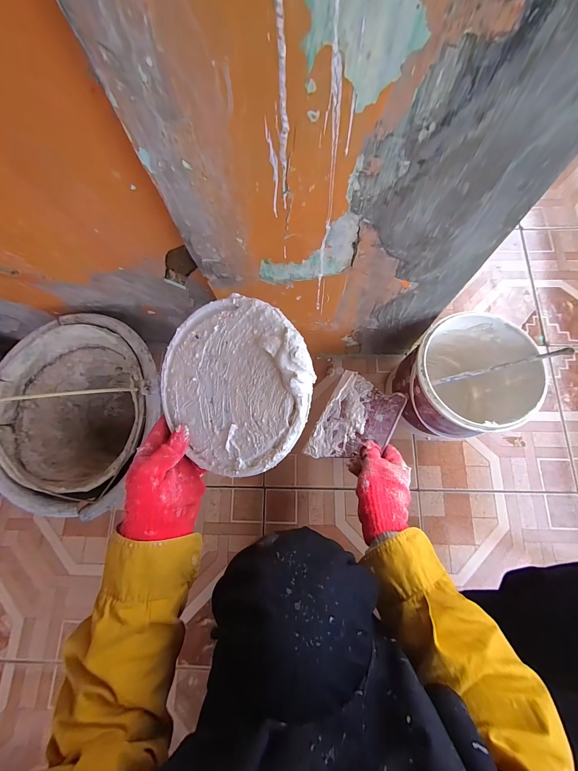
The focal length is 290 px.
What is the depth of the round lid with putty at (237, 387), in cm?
28.8
